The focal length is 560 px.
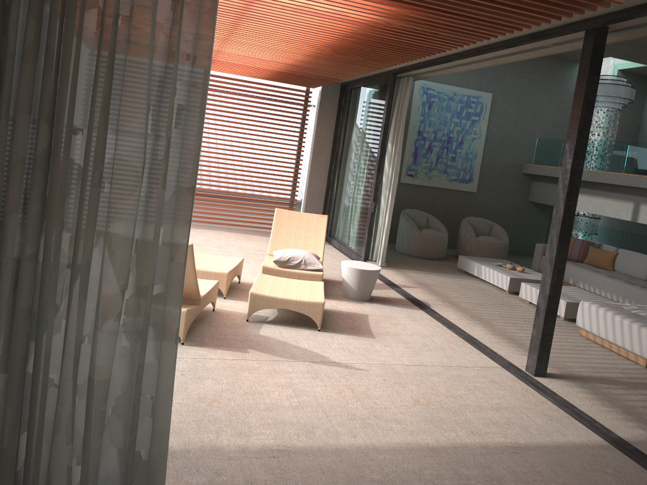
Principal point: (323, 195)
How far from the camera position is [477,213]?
38.3 feet

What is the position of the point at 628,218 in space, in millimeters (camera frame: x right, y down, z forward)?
(5134, 389, 9383)

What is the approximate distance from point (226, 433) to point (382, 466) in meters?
0.89

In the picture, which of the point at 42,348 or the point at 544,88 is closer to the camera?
the point at 42,348

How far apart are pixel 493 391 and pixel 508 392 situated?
132mm

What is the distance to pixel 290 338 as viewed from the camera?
4.87m

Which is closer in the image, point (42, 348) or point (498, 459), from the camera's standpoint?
point (42, 348)

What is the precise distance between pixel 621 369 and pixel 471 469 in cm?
290

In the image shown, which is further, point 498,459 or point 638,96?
point 638,96

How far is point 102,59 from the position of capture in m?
1.74

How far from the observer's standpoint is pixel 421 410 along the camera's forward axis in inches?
150

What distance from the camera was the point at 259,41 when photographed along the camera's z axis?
6.41 meters

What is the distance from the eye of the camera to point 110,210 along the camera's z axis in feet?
5.85

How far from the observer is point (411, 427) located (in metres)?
3.53

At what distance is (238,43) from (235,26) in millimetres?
1005

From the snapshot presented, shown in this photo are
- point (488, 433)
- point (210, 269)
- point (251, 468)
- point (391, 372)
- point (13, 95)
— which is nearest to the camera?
point (13, 95)

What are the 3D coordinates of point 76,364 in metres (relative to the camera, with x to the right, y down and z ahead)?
(-0.81, 0.56, 1.84)

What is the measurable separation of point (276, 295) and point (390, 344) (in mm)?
1129

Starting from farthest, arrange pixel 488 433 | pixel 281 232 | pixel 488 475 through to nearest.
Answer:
pixel 281 232 → pixel 488 433 → pixel 488 475

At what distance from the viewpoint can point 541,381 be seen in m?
4.62

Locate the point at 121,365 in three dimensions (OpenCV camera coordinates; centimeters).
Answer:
(-73, 62, 202)

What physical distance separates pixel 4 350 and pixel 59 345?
7.9 inches

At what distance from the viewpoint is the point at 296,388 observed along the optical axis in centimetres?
387
